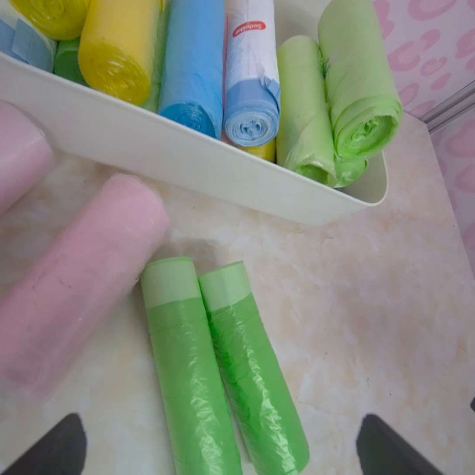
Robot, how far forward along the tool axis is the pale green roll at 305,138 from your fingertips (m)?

0.187

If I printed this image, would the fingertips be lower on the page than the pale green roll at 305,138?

yes

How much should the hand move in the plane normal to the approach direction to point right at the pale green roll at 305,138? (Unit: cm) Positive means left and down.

-6.7, -6.5

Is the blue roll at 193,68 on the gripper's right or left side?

left

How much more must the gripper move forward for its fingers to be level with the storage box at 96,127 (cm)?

13.7

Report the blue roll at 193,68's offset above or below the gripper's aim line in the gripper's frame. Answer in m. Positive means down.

-0.108

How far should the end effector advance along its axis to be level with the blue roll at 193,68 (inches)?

6.6

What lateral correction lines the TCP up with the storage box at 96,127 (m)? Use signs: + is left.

+0.077

